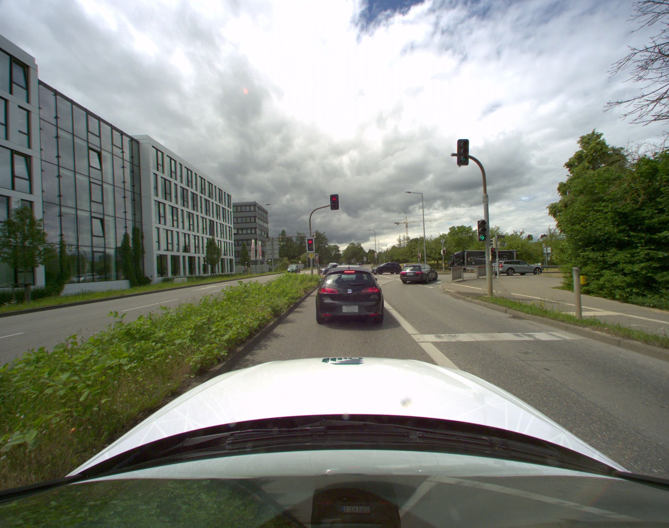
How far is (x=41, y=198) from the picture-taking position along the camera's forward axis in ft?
65.6

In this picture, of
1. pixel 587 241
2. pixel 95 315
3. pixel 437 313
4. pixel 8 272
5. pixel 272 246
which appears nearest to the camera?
pixel 437 313

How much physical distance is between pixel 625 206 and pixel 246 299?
13.7m

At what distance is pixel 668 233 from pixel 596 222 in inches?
89.0

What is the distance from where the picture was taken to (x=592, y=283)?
10.7 m

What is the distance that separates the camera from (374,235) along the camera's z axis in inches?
2659

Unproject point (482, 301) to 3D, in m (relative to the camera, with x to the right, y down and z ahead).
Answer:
(4.97, 1.34, 8.68)

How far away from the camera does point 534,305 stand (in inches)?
297

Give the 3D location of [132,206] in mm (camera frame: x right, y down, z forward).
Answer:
(-26338, -7097, 31826)

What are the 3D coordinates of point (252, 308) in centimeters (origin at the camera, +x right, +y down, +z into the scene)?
(-227, 119, 650)

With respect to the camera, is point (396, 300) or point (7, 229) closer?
point (396, 300)

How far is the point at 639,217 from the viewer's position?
907 cm

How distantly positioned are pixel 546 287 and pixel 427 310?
9.76m

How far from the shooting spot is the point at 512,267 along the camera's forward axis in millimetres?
23472

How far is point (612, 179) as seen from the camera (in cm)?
1050

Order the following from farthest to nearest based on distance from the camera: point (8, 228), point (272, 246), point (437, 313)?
point (272, 246) → point (8, 228) → point (437, 313)

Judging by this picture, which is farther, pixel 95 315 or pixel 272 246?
pixel 272 246

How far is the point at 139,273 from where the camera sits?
30.5 metres

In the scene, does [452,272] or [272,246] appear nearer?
[452,272]

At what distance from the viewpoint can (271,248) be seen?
144 feet

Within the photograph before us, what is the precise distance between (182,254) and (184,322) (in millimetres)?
38719

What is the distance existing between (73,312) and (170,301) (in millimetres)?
3045

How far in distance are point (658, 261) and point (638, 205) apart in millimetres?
2998
